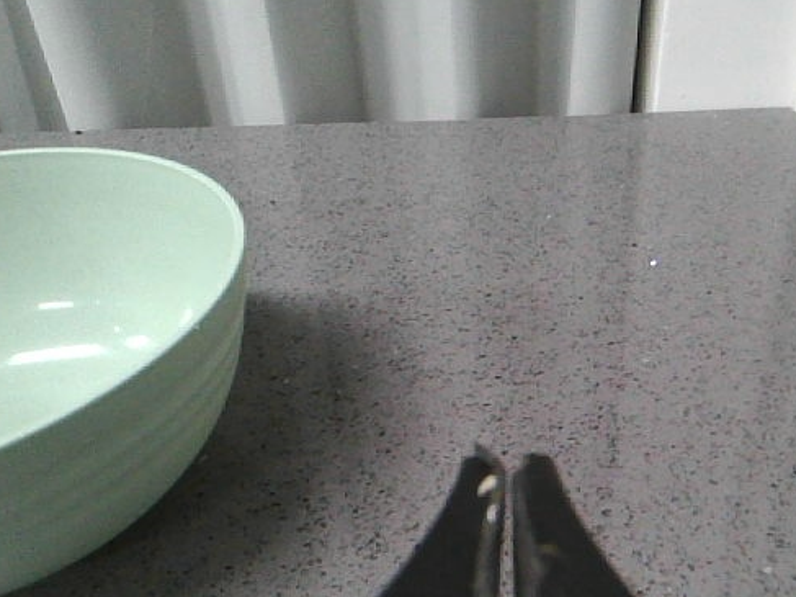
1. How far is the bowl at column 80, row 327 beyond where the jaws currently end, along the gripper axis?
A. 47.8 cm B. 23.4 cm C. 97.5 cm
B. 23.4 cm
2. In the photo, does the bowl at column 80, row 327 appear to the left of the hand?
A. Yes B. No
A. Yes
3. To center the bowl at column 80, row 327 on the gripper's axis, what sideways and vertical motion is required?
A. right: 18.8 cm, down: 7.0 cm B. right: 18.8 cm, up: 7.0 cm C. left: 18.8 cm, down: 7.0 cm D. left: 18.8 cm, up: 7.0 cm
C. left: 18.8 cm, down: 7.0 cm
